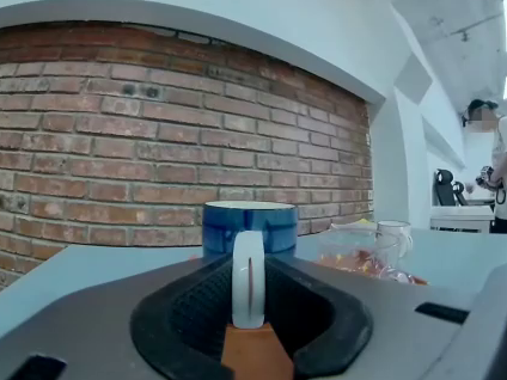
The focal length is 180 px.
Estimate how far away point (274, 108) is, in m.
0.634
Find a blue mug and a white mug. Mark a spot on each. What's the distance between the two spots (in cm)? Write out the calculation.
Blue mug: at (225, 219), depth: about 11.8 cm
White mug: at (388, 227), depth: about 31.9 cm
Gap in the image plane: about 33.4 cm
Depth gap = 31.9 - 11.8 = 20.1 cm
Distance = sqrt(gap in the image plane^2 + depth gap^2) = sqrt(33.4^2 + 20.1^2) = 39.0 cm
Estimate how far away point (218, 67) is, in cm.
56.0
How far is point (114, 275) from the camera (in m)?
0.262
